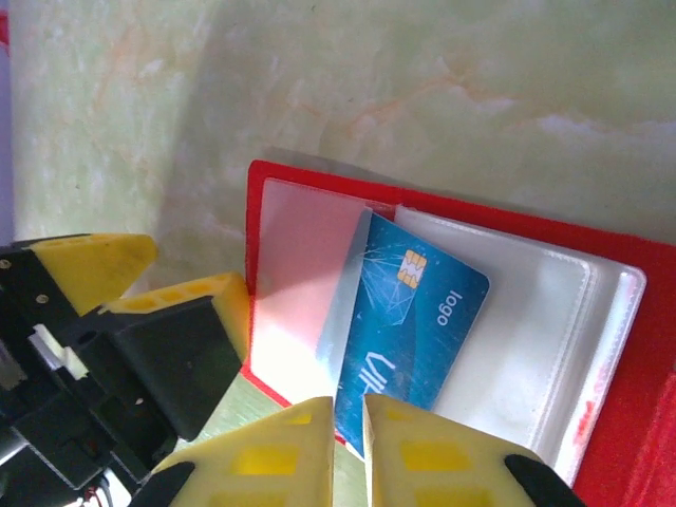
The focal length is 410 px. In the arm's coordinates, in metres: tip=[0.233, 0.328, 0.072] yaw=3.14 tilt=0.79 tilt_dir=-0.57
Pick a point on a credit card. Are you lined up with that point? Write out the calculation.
Credit card: at (413, 329)
Where the gripper would land, going straight down: (448, 361)
Offset right in the image ≈ -0.012 m
Offset up in the image ≈ 0.009 m
Image right, in the arm's axes = (cos(yaw), sin(yaw)) = (cos(3.14), sin(3.14)) = (-1.000, 0.002)
Image up, in the arm's axes = (-sin(yaw), cos(yaw)) = (-0.002, -1.000)
Move = offset right · image right + offset up · image up = -0.012 · (-1.000, 0.002) + 0.009 · (-0.002, -1.000) = (0.012, -0.009) m
Goal = tip + move = (0.233, 0.328) + (0.012, -0.009) = (0.245, 0.319) m
Distance to move = √(0.012² + (-0.009)²) = 0.015 m
Lined up (within 0.02 m)? 0.015 < 0.02, so yes
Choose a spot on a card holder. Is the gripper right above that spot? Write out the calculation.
Card holder: at (622, 453)
Where the gripper would land, going straight down: (448, 361)
Offset right in the image ≈ 0.045 m
Offset up in the image ≈ -0.019 m
Image right, in the arm's axes = (cos(yaw), sin(yaw)) = (cos(3.14), sin(3.14)) = (-1.000, 0.002)
Image up, in the arm's axes = (-sin(yaw), cos(yaw)) = (-0.002, -1.000)
Move = offset right · image right + offset up · image up = 0.045 · (-1.000, 0.002) + (-0.019) · (-0.002, -1.000) = (-0.045, 0.019) m
Goal = tip + move = (0.233, 0.328) + (-0.045, 0.019) = (0.188, 0.347) m
Distance to move = √((-0.045)² + 0.019²) = 0.049 m
Lined up (within 0.02 m)? 0.049 ≥ 0.02, so no
